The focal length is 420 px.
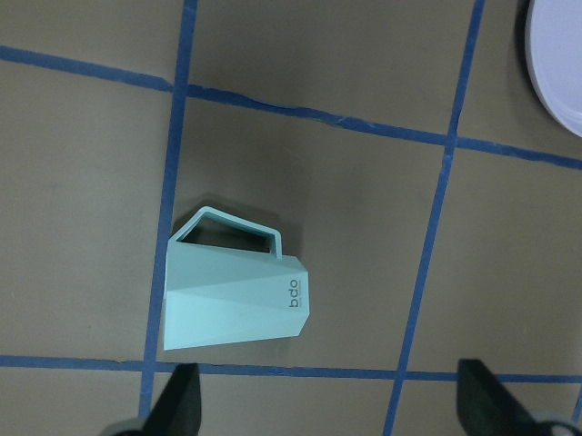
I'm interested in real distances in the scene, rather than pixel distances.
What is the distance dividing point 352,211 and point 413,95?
0.115 metres

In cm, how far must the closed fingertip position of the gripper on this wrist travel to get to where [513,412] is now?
6.8

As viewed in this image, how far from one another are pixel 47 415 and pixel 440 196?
398 millimetres

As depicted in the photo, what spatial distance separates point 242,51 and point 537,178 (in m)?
0.309

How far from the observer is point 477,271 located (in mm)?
425

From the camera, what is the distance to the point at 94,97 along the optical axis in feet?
1.043

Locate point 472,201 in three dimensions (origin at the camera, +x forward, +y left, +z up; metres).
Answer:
(0.407, -0.173, 0.018)

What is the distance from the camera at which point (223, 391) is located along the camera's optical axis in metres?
0.389

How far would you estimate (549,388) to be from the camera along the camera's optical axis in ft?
1.564

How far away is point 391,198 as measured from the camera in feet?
1.273

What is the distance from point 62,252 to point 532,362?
48.4 cm

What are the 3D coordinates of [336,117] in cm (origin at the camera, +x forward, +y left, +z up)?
(36.2, -3.7, 8.8)

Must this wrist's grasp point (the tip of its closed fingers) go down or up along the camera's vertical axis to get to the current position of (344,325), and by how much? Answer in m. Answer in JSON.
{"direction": "down", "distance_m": 0.044}

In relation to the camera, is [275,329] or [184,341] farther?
[275,329]

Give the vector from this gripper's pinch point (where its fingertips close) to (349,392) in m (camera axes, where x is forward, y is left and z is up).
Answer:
(0.259, -0.043, -0.115)

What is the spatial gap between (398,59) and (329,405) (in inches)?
13.05

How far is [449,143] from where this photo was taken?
0.389 m

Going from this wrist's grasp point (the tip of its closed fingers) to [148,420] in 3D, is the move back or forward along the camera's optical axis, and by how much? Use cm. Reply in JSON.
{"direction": "back", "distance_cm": 4.8}

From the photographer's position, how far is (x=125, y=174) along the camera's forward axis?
1.094 ft

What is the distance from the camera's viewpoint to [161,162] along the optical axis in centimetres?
33.8

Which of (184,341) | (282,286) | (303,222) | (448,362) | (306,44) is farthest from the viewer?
(448,362)

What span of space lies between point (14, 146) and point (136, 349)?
0.617ft

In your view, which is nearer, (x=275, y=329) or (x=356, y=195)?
(x=275, y=329)

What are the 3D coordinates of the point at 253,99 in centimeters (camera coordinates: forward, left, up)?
(34.3, 3.3, 9.8)

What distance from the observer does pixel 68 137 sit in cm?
31.9

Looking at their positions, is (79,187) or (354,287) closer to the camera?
(79,187)

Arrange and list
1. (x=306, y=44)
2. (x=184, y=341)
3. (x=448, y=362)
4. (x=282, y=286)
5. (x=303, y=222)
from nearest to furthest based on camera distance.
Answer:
(x=184, y=341) → (x=282, y=286) → (x=306, y=44) → (x=303, y=222) → (x=448, y=362)
